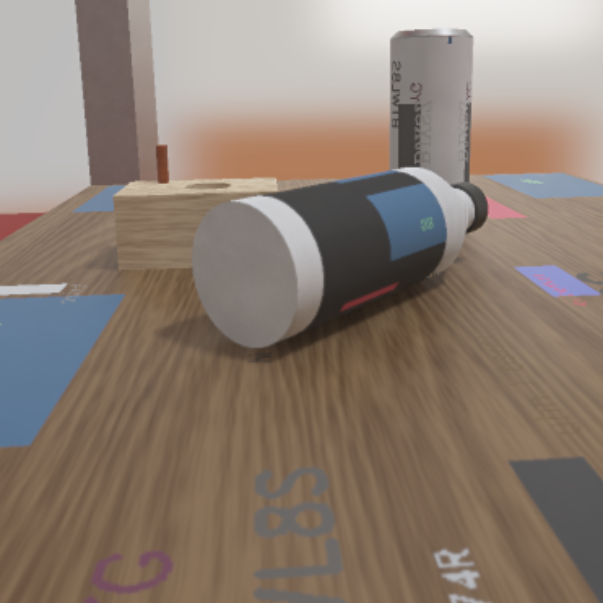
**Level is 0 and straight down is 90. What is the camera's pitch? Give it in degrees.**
Roughly 18 deg

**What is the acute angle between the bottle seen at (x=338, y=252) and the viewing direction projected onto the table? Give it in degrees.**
Roughly 41 deg

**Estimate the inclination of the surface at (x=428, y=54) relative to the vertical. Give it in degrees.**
Roughly 0 deg

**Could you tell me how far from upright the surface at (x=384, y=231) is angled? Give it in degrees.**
Roughly 21 deg

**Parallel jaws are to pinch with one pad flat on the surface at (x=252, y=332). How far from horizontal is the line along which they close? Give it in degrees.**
Roughly 0 deg

